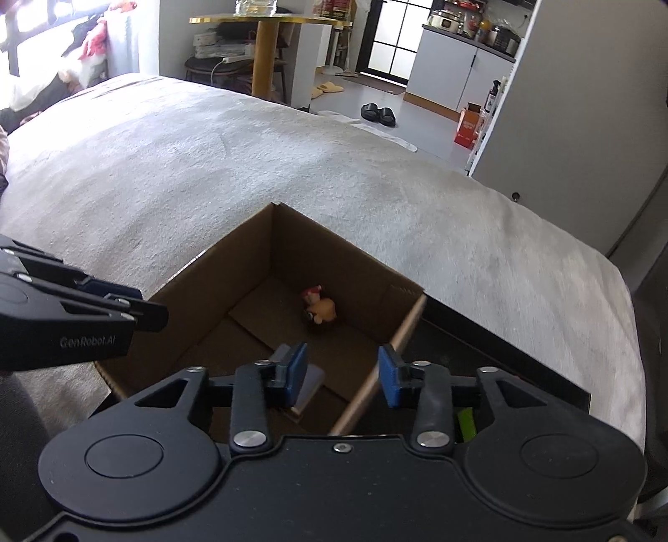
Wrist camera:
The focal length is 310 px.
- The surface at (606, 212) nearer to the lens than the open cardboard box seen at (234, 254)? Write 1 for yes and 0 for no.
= 0
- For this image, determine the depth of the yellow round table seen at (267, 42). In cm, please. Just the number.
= 83.2
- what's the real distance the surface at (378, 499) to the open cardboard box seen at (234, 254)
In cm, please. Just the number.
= 23.8
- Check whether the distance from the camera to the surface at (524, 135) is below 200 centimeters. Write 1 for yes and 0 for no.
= 1
